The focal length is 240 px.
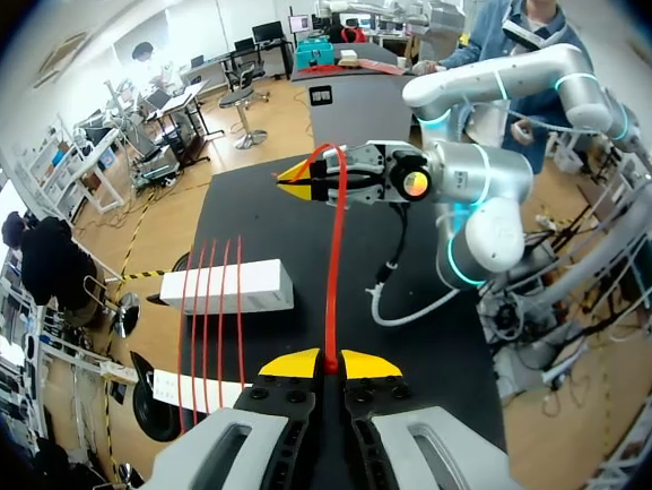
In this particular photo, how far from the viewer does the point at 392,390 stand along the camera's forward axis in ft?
0.212

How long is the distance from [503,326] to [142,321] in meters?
2.284

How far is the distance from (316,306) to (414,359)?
0.752 ft

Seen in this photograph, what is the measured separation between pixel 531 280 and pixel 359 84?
1552 millimetres

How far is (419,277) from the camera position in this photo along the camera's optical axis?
50.2 cm

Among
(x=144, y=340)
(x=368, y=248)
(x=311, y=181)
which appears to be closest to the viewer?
(x=311, y=181)

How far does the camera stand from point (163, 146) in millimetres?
2029

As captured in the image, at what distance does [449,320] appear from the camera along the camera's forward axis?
438 mm

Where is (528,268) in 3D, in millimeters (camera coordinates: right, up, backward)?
(1009, -115, -877)

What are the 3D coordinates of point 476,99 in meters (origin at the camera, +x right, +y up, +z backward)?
(0.326, 0.324, -0.376)

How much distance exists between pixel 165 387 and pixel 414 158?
0.541 m

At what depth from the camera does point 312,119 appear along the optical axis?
1.594 metres

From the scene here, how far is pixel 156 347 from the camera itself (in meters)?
1.203

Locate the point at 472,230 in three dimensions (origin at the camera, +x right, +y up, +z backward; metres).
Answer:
(0.201, 0.021, -0.285)

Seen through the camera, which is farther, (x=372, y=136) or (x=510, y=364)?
(x=372, y=136)

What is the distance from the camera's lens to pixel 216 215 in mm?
675

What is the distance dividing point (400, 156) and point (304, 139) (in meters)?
2.237

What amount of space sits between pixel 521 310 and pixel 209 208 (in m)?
1.390

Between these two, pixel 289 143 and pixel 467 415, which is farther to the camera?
pixel 289 143

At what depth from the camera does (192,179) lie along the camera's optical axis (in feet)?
6.958

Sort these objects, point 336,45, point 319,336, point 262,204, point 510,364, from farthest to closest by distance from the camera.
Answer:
point 336,45 → point 510,364 → point 262,204 → point 319,336

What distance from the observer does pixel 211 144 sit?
2.470 m

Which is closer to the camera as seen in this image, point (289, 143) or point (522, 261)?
point (522, 261)
